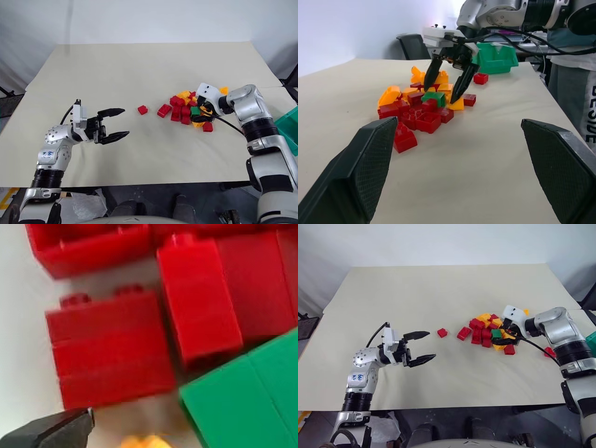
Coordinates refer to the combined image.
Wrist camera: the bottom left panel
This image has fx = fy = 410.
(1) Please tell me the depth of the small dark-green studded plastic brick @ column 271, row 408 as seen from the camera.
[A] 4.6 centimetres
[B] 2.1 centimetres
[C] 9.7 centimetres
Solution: C
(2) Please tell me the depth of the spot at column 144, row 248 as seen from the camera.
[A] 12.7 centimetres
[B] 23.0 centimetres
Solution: A
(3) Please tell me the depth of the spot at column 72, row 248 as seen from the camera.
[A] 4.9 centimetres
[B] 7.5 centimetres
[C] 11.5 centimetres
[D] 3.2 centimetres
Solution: C
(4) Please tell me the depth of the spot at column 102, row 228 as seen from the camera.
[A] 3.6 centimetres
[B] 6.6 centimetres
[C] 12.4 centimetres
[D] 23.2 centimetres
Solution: C
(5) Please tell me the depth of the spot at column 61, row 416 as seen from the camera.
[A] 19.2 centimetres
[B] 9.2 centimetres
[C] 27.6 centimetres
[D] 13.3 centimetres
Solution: B
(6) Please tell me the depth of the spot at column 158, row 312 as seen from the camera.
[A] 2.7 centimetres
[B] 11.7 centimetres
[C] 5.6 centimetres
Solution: B
